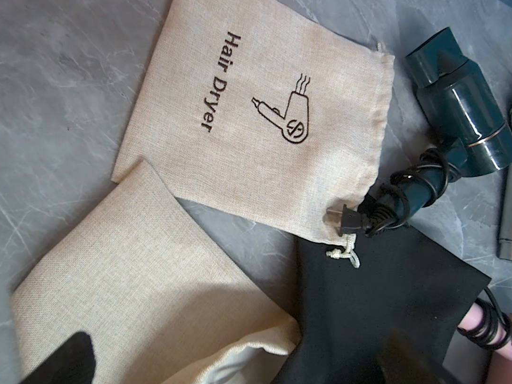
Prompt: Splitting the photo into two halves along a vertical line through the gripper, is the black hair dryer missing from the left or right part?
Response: left

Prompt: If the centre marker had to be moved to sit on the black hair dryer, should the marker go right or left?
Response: right

